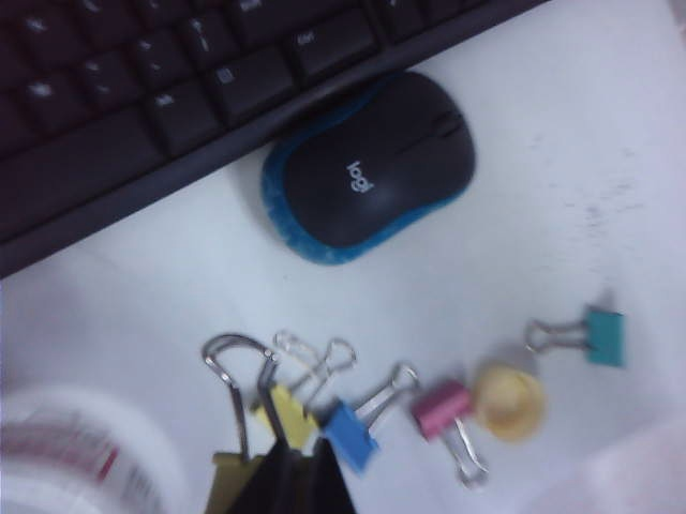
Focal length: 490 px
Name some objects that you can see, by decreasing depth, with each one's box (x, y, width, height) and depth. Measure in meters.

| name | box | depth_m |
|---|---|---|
| teal binder clip | [525, 307, 99, 60] | 0.237 |
| yellow tape roll | [473, 364, 73, 78] | 0.226 |
| pink binder clip | [412, 380, 76, 108] | 0.212 |
| blue binder clip | [323, 363, 96, 111] | 0.204 |
| yellow binder clip | [252, 331, 105, 119] | 0.200 |
| black blue computer mouse | [262, 73, 213, 191] | 0.176 |
| white plastic container | [1, 388, 186, 126] | 0.173 |
| black keyboard | [0, 0, 545, 277] | 0.166 |
| yellow binder clip | [202, 334, 73, 180] | 0.093 |

